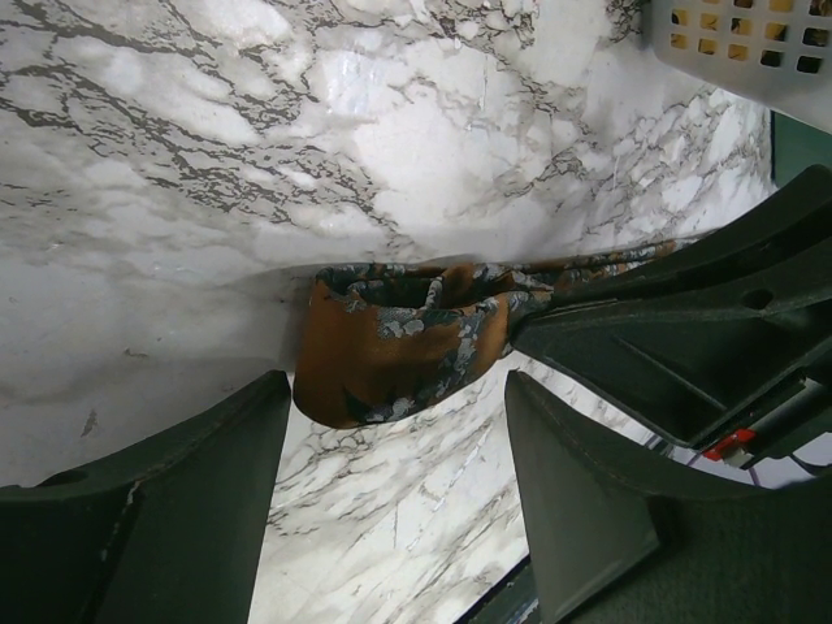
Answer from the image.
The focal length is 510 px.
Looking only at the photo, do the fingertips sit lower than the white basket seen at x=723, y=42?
yes

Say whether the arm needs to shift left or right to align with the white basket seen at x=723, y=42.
right

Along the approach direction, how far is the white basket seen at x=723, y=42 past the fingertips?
0.14 metres

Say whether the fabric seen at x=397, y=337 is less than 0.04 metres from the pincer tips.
yes

